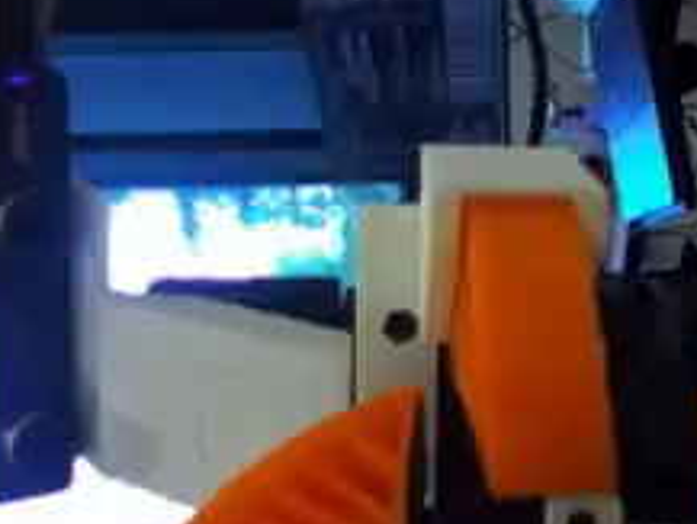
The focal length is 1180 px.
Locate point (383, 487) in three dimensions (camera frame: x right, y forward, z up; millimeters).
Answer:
(4, 147, -28)

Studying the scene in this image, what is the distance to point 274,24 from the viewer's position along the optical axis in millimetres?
3582

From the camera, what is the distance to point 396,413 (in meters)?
0.163

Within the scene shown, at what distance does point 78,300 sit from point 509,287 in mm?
183

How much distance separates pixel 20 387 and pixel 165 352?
4.1 centimetres

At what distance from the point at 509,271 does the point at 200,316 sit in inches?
6.23

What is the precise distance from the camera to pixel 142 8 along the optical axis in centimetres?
364.2

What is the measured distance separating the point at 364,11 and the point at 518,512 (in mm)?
1850

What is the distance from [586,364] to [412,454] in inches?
1.59

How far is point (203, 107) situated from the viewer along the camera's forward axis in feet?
11.589

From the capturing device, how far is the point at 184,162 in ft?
11.368

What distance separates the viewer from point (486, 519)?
27.5 cm

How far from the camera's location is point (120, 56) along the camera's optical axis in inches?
143.90

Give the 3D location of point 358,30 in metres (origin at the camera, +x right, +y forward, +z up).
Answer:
(0.022, 2.090, 0.397)

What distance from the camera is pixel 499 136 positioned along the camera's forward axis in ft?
7.088

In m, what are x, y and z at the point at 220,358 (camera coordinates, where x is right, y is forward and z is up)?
(-0.034, 0.330, -0.027)

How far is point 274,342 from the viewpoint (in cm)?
32.2
